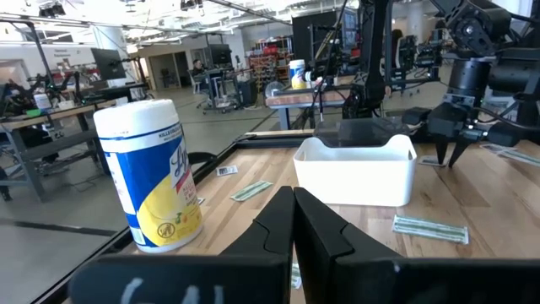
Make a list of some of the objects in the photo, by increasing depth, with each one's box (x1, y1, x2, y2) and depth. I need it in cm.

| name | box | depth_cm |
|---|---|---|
| disinfecting wipes canister | [94, 100, 202, 252] | 33.8 |
| white plastic bin | [294, 135, 417, 207] | 40.8 |
| wooden workbench | [168, 146, 540, 258] | 41.6 |
| white paper tag | [216, 166, 238, 176] | 67.3 |
| computer monitor | [91, 48, 127, 80] | 299.0 |
| computer monitor | [208, 44, 232, 66] | 491.1 |

